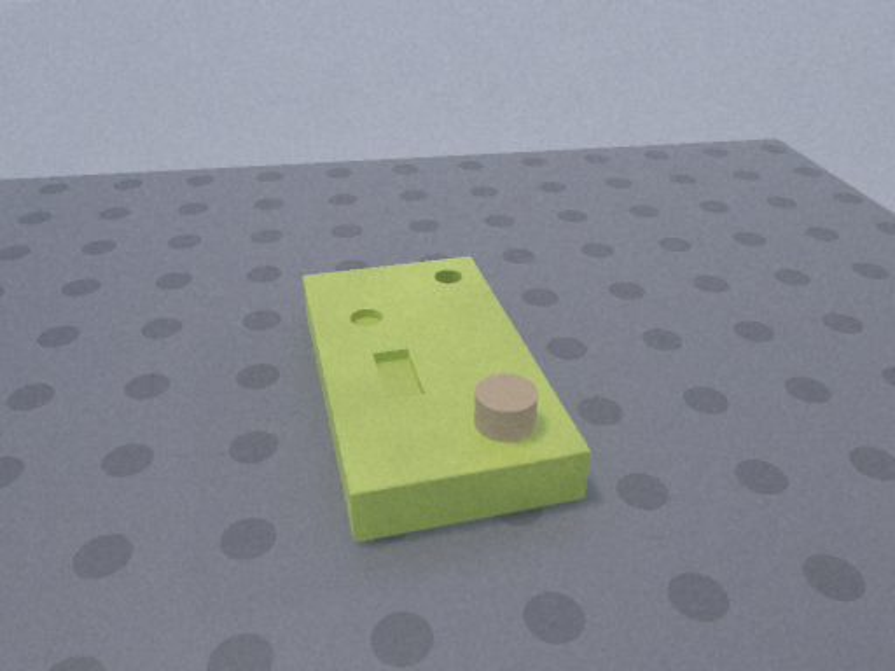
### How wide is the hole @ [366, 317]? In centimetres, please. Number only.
1.3

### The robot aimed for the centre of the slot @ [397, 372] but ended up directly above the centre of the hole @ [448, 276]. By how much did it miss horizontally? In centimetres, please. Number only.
7.5

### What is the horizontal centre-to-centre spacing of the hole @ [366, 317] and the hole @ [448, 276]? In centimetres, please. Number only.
4.8

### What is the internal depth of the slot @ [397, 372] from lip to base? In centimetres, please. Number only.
0.5

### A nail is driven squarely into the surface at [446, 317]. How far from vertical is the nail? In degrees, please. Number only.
0

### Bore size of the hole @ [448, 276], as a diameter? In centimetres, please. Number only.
1.3

